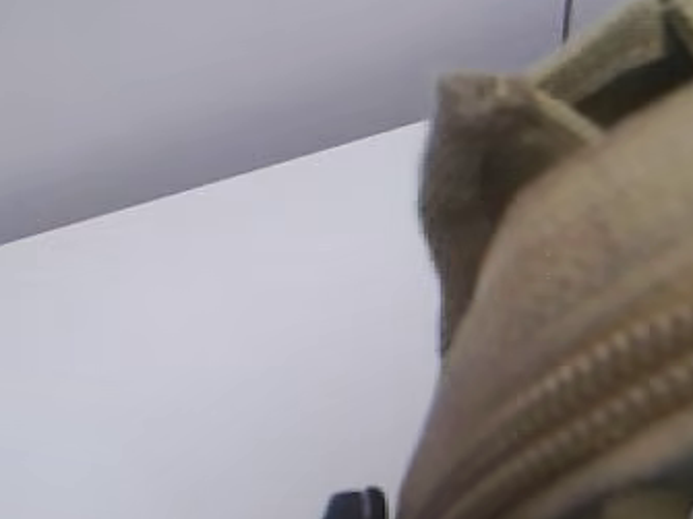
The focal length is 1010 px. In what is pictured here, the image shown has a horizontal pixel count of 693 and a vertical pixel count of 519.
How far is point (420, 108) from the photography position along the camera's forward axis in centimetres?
57.2

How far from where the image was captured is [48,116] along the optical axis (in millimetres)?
461

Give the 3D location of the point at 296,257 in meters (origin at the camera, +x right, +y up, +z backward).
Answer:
(-0.020, 0.001, -0.420)

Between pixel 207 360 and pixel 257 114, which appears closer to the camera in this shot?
pixel 207 360

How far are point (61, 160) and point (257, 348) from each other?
16.0 cm

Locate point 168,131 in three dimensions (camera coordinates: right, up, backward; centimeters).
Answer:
(-8.5, 6.2, -49.7)

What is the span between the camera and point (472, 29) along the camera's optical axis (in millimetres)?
563

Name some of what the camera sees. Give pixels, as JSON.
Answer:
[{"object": "zipper", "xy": [656, 354]}]

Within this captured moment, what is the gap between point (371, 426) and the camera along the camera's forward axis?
1.117 feet

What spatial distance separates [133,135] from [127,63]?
36 mm

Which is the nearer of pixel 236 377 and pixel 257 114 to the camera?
pixel 236 377

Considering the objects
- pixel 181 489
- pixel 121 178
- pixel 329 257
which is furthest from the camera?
pixel 121 178

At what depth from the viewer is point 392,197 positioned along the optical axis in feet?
1.491

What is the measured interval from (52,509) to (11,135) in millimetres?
198

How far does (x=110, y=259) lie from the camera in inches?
16.75

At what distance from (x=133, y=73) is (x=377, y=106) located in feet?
0.462

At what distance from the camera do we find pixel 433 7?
54.1 cm

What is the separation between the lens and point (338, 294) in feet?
1.310
